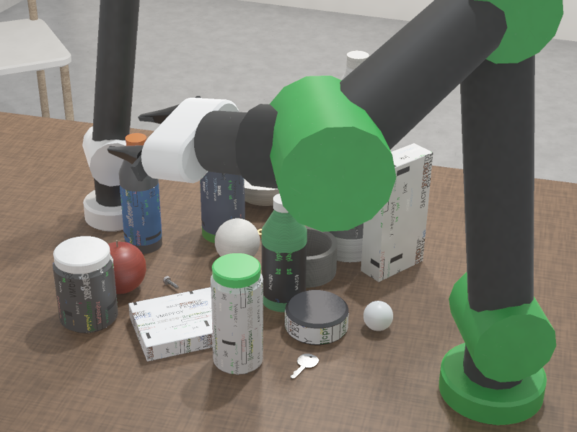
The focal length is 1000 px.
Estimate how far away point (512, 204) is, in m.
1.055
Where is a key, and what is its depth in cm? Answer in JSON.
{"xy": [305, 363], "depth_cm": 127.3}
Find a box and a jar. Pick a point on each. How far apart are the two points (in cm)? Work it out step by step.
Box: pixel (173, 323), depth ≈ 131.0 cm
Jar: pixel (85, 284), depth ≈ 128.4 cm
Offset in the image plane ≈ 12.2 cm
Depth offset = 131.0 − 128.4 = 2.6 cm
Total distance = √(offset in the image plane² + depth offset²) = √(12.2² + 2.6²) = 12.5 cm
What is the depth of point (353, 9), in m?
4.895
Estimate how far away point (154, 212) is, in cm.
147.6
